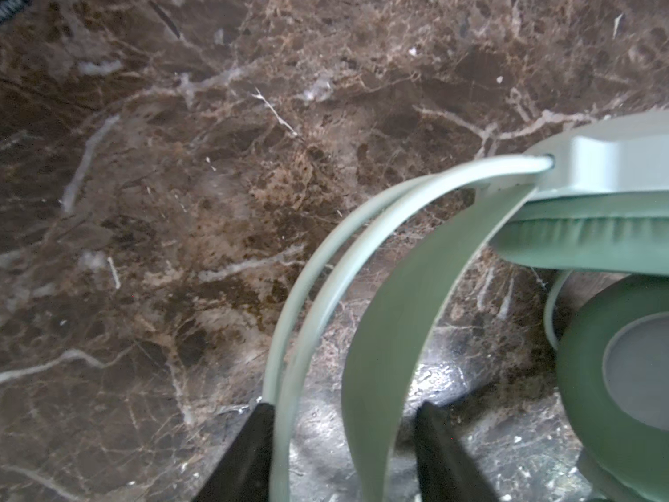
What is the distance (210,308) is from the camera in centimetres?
13.4

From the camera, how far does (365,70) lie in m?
0.148

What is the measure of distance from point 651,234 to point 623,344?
68mm

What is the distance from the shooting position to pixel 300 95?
14.1 cm

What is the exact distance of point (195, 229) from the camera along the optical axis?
0.433ft

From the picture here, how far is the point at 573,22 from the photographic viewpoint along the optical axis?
0.177 m

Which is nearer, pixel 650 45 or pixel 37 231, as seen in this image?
pixel 37 231

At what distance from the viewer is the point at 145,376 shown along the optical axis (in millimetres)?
129

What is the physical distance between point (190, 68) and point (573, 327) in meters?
0.212

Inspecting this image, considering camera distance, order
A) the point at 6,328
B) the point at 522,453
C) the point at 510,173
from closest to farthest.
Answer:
1. the point at 510,173
2. the point at 6,328
3. the point at 522,453

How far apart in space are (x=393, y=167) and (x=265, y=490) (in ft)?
0.433

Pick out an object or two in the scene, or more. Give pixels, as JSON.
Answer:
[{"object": "headband", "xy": [377, 353]}]

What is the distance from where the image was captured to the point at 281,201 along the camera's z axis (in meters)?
0.140

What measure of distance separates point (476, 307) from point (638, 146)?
9.9cm

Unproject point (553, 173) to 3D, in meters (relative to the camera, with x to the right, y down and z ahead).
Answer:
(0.070, -0.023, 0.094)

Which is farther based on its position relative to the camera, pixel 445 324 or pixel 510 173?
pixel 445 324

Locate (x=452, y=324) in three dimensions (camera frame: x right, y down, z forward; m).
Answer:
(0.065, 0.038, 0.163)

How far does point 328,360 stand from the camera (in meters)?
0.147
